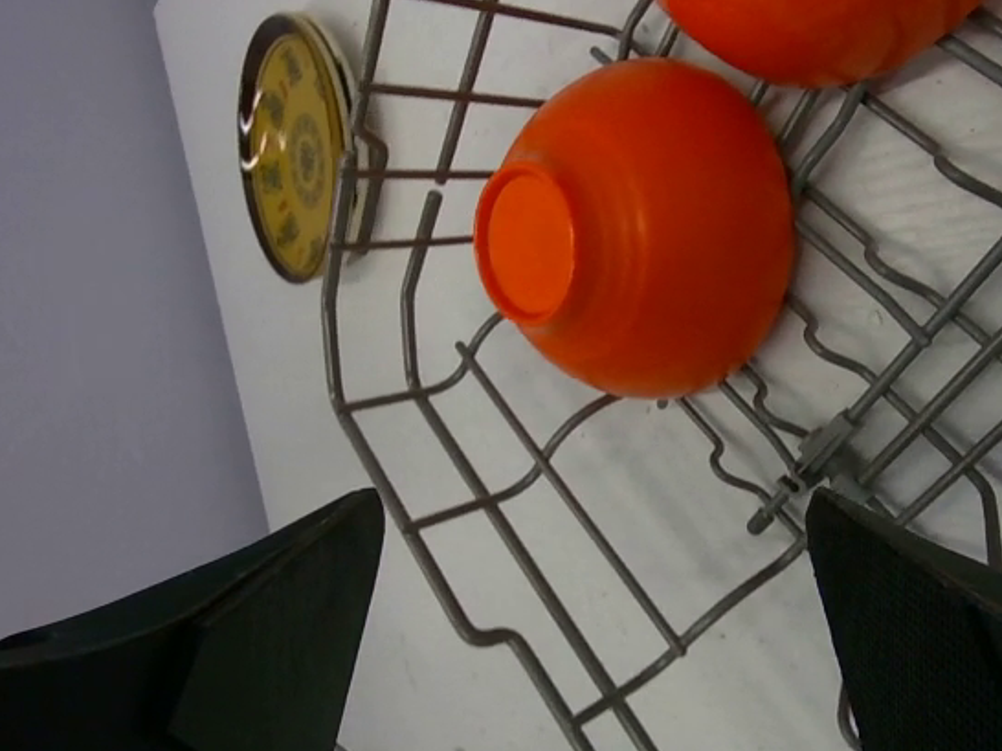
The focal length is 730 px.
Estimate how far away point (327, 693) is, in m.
0.120
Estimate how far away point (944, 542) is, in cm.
20.4
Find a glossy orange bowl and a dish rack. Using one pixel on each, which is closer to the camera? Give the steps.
Glossy orange bowl: at (637, 219), depth: about 19.2 cm
Dish rack: at (808, 456), depth: about 22.3 cm
Comparison: 19.2 < 22.3
Closer: glossy orange bowl
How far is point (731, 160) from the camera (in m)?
0.195
